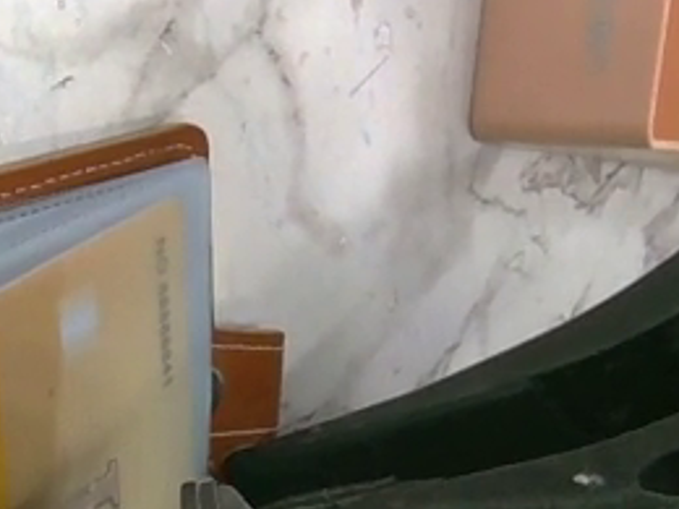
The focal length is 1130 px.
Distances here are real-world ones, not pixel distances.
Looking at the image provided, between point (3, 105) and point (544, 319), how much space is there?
22.8 centimetres

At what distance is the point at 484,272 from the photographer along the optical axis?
311 millimetres

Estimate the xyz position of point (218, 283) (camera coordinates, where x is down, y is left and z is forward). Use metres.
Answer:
(0.005, 0.023, 0.208)

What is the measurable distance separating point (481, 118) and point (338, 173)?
63 mm

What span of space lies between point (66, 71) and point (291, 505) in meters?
0.079

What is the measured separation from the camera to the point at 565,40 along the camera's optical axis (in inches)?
10.98

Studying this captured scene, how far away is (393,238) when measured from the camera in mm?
264

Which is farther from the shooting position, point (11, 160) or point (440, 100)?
point (440, 100)

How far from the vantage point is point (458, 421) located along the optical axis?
0.197 metres

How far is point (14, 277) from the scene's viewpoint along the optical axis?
140 millimetres

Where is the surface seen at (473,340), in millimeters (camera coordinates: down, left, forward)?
(23, -34, 311)

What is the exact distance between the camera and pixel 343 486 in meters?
0.202

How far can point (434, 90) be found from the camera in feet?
0.893

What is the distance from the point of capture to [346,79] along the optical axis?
23.8 cm

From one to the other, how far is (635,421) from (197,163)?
8.3cm

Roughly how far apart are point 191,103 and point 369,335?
85 millimetres

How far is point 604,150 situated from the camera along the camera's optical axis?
0.929ft

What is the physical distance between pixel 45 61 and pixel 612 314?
4.00 inches

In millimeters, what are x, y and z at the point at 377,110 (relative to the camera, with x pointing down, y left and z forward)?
(-30, -7, 251)
